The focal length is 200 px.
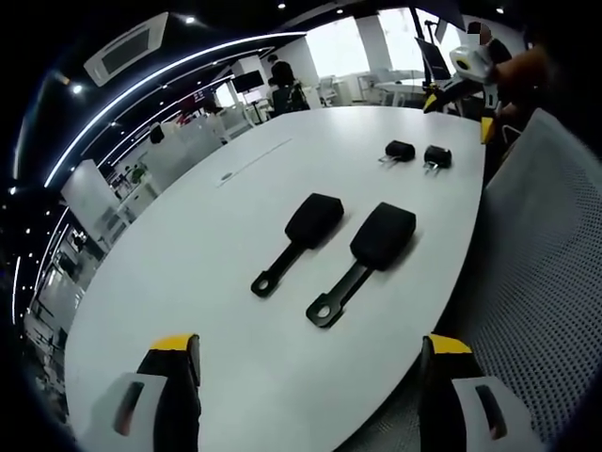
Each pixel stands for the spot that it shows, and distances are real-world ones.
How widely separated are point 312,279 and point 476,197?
0.275 m

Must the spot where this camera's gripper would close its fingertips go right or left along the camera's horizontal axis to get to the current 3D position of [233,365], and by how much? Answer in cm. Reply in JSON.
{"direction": "left", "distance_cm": 8.5}

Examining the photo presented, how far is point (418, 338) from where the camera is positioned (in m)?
0.144

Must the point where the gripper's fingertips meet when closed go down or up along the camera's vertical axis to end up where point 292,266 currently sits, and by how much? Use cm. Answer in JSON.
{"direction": "up", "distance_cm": 2.5}

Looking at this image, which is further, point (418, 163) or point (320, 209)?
point (418, 163)

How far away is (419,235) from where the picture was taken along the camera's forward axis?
21.5 cm

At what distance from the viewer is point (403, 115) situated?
21.00 inches

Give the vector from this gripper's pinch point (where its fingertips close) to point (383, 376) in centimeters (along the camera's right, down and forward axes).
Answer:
(5.9, 5.7, 1.7)

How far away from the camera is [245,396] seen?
0.478ft

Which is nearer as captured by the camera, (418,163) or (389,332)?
(389,332)

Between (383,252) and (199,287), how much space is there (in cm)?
25.8

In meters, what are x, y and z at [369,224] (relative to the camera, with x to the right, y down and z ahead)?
(0.066, -0.016, 0.213)

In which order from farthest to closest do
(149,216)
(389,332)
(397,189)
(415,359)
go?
(149,216), (397,189), (389,332), (415,359)

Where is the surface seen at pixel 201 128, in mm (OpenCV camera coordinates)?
(-635, -653, 916)

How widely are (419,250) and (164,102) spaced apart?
5619mm

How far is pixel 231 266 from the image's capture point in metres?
0.273

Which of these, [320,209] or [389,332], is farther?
[320,209]

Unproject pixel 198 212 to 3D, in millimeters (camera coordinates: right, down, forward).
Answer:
(-272, -67, 433)

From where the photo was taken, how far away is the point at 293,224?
25.2cm

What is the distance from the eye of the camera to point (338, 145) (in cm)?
44.6

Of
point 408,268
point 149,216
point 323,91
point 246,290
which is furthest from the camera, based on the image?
point 323,91

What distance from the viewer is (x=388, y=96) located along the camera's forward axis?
1.882 meters

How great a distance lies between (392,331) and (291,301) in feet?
0.363

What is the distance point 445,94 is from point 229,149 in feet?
2.711

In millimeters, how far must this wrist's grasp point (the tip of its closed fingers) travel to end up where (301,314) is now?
83

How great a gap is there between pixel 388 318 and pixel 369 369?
0.051m

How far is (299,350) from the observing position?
0.558 ft
